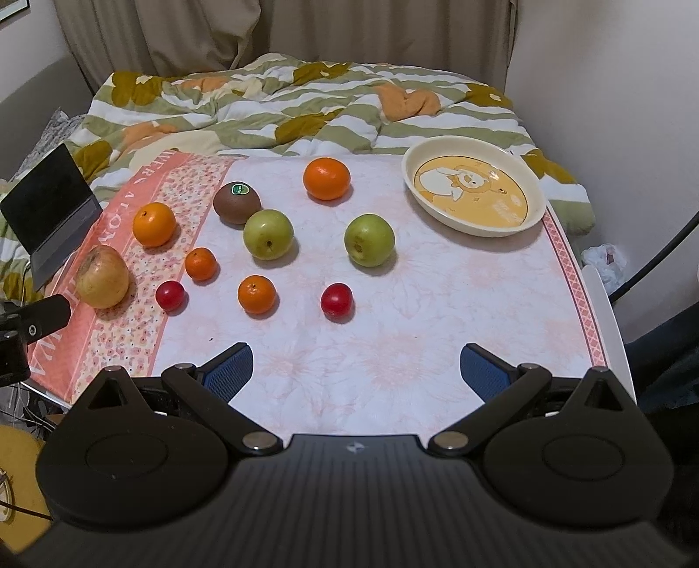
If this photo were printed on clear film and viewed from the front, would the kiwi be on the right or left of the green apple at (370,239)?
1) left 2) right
1
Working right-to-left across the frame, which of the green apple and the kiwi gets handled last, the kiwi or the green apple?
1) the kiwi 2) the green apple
1
